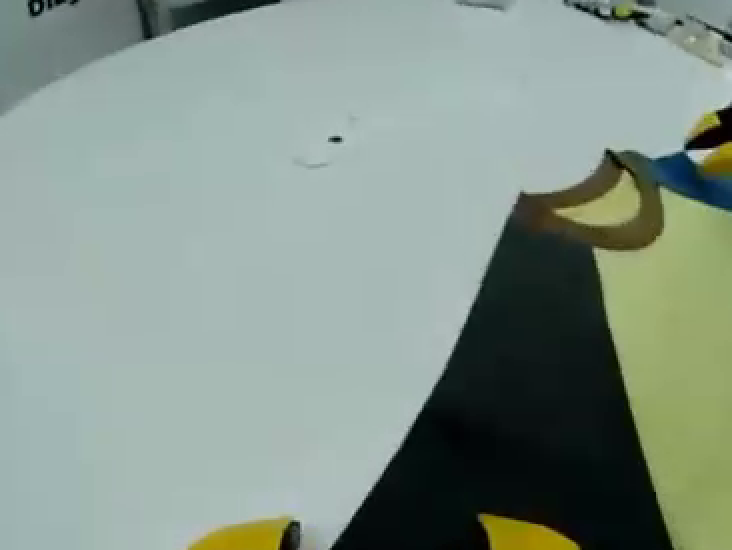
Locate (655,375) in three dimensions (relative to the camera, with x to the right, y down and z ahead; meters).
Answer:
(0.130, 0.041, 0.155)

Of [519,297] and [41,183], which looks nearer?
[519,297]

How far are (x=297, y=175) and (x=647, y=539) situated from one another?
264 mm

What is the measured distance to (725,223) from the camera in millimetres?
240

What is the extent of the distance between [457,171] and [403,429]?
0.571ft

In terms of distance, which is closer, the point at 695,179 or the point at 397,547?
the point at 397,547

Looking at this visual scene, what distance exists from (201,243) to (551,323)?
182 millimetres

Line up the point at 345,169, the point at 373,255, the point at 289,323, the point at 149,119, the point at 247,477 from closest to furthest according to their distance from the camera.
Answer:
the point at 247,477 < the point at 289,323 < the point at 373,255 < the point at 345,169 < the point at 149,119

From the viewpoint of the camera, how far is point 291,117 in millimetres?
320

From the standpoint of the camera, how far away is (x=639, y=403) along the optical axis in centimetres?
14.7

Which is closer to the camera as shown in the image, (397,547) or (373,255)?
(397,547)

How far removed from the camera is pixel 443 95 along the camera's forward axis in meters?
0.352

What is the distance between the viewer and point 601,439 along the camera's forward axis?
5.41 inches

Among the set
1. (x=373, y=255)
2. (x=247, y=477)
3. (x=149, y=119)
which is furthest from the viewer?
(x=149, y=119)

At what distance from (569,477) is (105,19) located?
2.499m

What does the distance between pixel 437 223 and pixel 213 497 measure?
172 mm

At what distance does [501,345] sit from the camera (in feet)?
0.554

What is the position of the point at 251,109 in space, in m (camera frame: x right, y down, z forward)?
(-0.098, -0.144, 0.337)

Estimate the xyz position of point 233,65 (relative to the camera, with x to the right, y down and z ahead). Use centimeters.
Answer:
(-15.2, -24.7, 43.3)

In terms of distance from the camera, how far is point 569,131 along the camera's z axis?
31.9cm

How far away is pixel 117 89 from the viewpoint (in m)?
0.432

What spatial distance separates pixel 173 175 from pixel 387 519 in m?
0.255

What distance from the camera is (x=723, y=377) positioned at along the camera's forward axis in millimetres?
150
